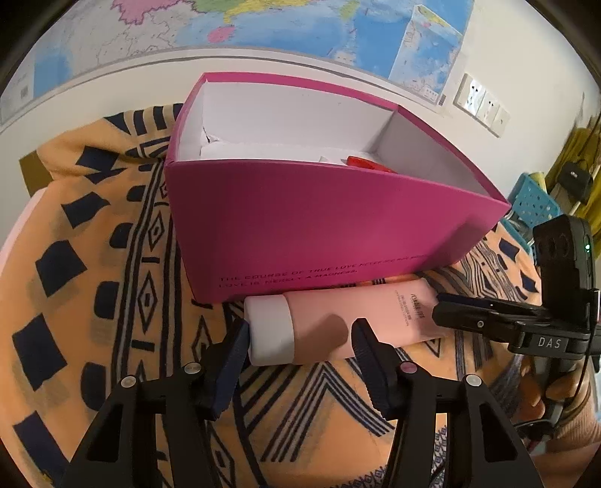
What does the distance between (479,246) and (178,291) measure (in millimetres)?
394

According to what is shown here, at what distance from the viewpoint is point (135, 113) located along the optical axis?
0.20m

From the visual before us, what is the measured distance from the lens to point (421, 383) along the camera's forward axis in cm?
6.4

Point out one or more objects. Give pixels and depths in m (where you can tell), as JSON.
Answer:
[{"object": "blue crate", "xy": [533, 199]}, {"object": "white cap", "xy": [269, 330], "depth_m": 0.120}, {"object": "open magenta box", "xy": [319, 233], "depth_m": 0.116}, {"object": "pink tube", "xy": [338, 319], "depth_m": 0.133}]

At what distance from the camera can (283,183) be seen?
84 mm

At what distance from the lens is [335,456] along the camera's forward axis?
101mm

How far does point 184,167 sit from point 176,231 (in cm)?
3.3

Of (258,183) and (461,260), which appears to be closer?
(258,183)

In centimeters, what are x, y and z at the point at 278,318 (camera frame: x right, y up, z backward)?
(-1.3, -3.0, -12.4)

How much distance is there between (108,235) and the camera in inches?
6.13

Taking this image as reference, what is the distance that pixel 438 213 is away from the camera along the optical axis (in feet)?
0.43

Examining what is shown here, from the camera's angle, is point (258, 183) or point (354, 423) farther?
point (354, 423)

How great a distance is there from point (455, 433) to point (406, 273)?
17.2cm

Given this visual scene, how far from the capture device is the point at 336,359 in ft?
0.46

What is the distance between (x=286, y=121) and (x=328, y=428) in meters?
0.34

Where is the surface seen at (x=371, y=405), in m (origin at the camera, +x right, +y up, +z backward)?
(0.046, -0.093, -0.126)

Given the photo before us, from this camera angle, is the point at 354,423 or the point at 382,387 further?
the point at 354,423

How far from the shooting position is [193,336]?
13.0cm
